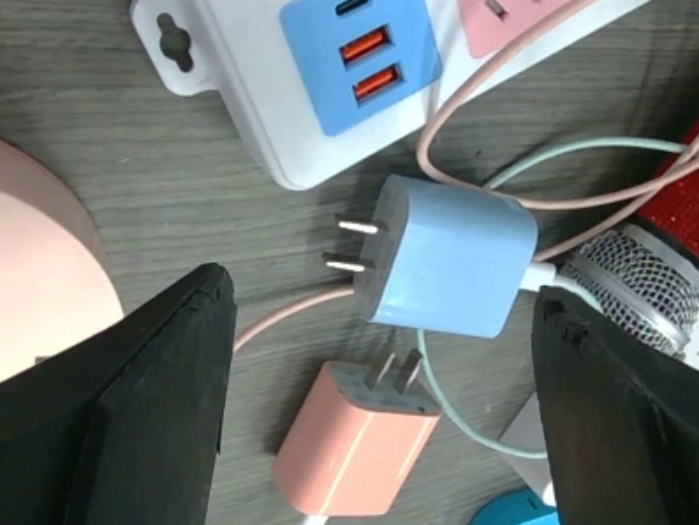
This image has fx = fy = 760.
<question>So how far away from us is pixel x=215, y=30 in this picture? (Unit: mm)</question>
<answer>154 mm</answer>
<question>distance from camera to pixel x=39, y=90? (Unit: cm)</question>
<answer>17.5 cm</answer>
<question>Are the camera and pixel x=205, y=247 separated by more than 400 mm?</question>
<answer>nope</answer>
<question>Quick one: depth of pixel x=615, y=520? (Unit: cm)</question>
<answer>9.4 cm</answer>
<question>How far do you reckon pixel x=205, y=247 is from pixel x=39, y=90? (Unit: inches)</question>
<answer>2.4 in</answer>
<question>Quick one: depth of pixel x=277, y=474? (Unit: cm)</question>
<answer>26.1 cm</answer>
